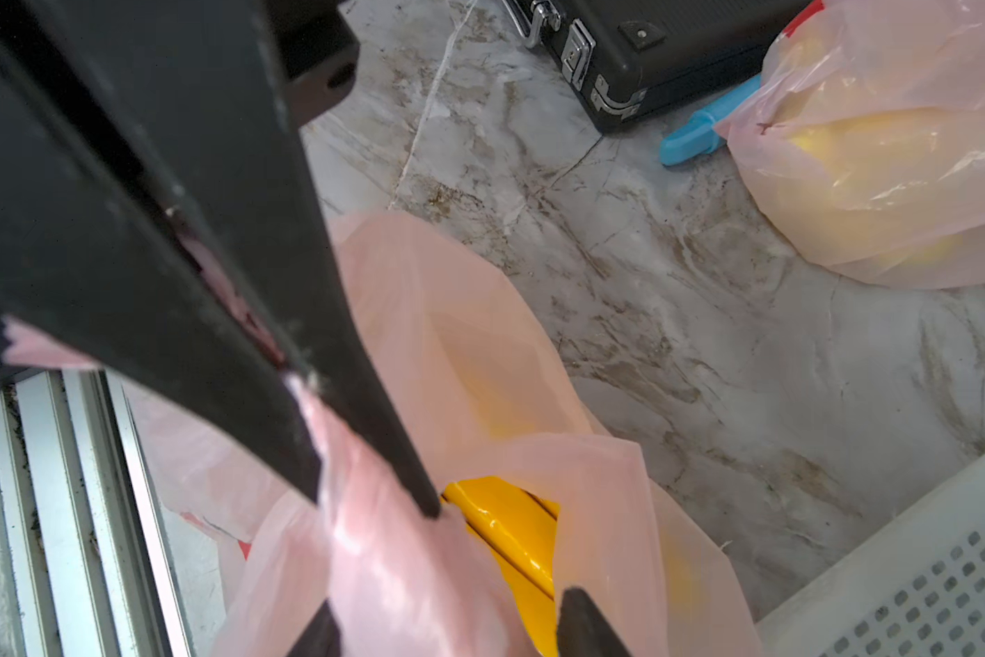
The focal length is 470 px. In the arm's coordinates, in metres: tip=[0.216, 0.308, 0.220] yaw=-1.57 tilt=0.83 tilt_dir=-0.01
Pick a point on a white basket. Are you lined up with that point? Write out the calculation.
White basket: pixel (951, 651)
Where the gripper would land if lowered vertically: (454, 567)
Offset right in the picture: about 0.287 m
Offset up in the picture: about -0.038 m
Picture right, in the arm's axes = (cos(yaw), sin(yaw)) = (cos(-1.57), sin(-1.57)) = (0.001, -1.000)
Picture up, in the arm's axes = (-sin(yaw), cos(yaw)) = (1.000, 0.001)
Move = offset right * picture right + offset up * picture up = 0.287 * (0.001, -1.000) + (-0.038) * (1.000, 0.001) = (-0.038, -0.287) m
Target = tip + move = (0.216, 0.308) + (-0.038, -0.287) = (0.178, 0.021) m
Distance to move = sqrt((-0.038)^2 + (-0.287)^2) = 0.290 m
Lined up (within 0.02 m)? 0.290 >= 0.02, so no
